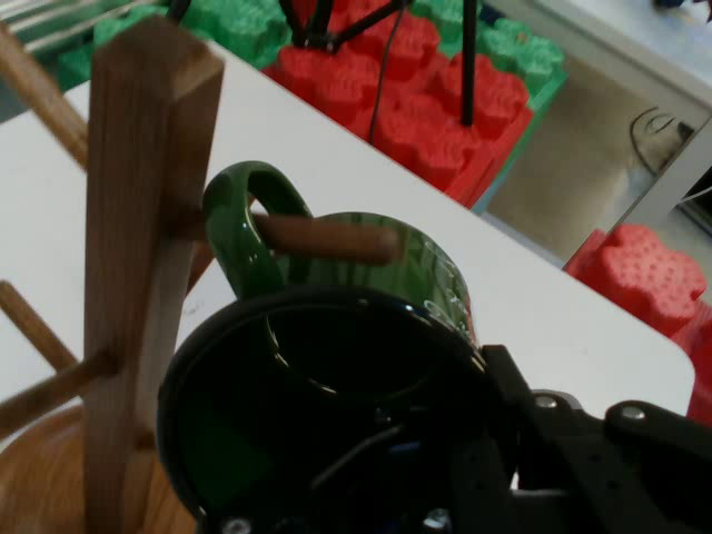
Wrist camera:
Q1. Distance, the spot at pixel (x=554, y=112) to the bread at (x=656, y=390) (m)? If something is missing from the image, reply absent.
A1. absent

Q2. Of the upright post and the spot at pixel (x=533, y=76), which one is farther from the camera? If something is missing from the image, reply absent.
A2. the spot at pixel (x=533, y=76)

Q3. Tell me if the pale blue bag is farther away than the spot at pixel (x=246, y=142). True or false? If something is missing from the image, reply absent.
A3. absent

